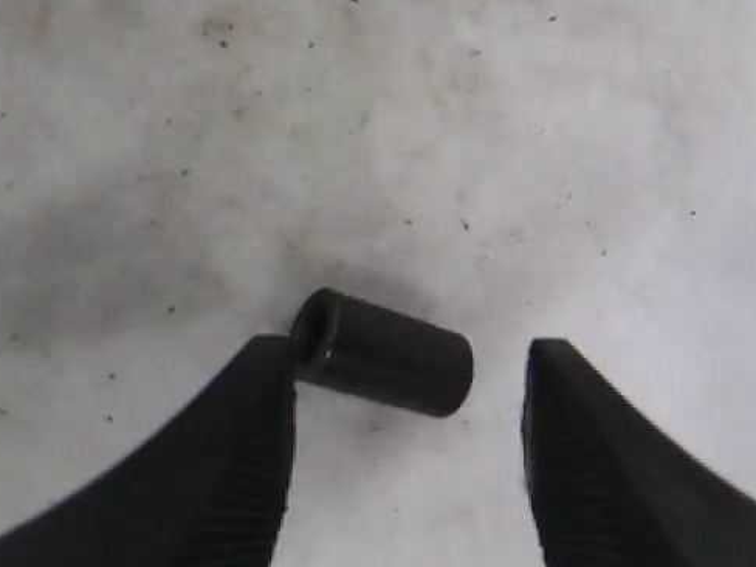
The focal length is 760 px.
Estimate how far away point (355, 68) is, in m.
0.157
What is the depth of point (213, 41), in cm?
14.2
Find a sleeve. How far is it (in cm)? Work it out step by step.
Pixel: (384, 353)
Endpoints: (293, 327), (470, 386)
Size in pixels = sqrt((470 - 293)**2 + (386 - 327)**2) = 187 px
Real size ~ 3.7 cm
Depth = focal length * real size / size in pixels = 760 * 3.7 / 187 = 15.0 cm
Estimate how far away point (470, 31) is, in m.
0.171
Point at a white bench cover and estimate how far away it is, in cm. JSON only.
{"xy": [398, 22], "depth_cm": 16.2}
